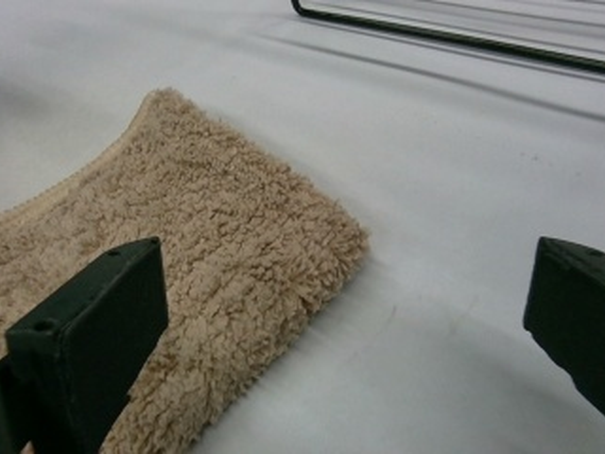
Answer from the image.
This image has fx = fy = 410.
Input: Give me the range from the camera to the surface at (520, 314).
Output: 12.5 cm
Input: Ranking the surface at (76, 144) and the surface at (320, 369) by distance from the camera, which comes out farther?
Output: The surface at (76, 144)
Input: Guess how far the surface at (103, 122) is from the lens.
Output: 23.0 cm
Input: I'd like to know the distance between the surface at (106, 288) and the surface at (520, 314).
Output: 11.6 cm
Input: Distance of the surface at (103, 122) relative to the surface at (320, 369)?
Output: 18.7 cm
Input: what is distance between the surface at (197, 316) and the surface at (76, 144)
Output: 14.9 cm
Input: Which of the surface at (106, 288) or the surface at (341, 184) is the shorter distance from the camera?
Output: The surface at (106, 288)
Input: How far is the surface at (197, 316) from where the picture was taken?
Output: 13.1 cm
